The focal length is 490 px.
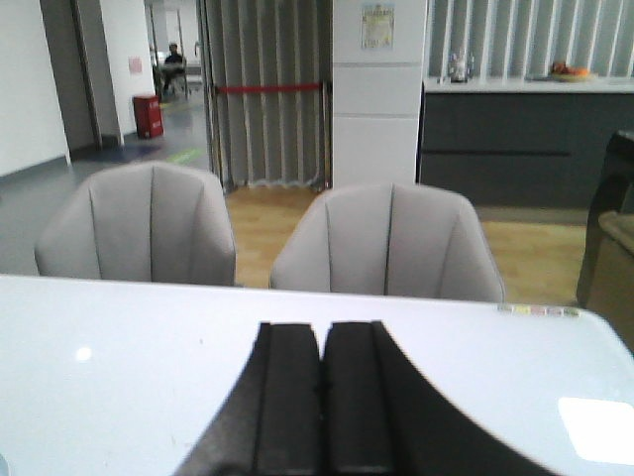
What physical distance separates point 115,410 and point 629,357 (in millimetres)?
756

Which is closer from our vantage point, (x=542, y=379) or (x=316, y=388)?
(x=316, y=388)

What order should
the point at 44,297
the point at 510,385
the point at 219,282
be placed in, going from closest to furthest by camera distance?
the point at 510,385
the point at 44,297
the point at 219,282

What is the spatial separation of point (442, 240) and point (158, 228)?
723mm

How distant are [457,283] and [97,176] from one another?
0.934 metres

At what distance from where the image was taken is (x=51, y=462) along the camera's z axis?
0.580 m

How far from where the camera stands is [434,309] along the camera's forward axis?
2.893 ft

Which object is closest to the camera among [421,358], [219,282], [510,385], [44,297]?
[510,385]

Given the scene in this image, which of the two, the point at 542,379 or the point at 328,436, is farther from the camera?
the point at 542,379

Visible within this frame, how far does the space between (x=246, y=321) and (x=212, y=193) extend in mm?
474

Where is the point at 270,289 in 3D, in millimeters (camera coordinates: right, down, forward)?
(-91, 132, 1031)

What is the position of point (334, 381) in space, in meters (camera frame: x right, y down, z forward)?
(0.004, 0.031, 0.097)

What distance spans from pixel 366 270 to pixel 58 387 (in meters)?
0.636

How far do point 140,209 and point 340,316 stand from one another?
682 mm

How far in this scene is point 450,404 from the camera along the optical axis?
8.7 cm

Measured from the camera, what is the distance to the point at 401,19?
116.06 inches

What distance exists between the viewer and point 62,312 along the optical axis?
2.928 ft

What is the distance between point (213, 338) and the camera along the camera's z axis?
0.809 meters

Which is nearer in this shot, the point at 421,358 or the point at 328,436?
the point at 328,436

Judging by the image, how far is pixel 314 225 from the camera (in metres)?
1.085

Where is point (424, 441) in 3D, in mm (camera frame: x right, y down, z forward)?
(17, 33, 76)

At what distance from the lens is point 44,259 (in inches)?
46.29

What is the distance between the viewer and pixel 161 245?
1278 mm
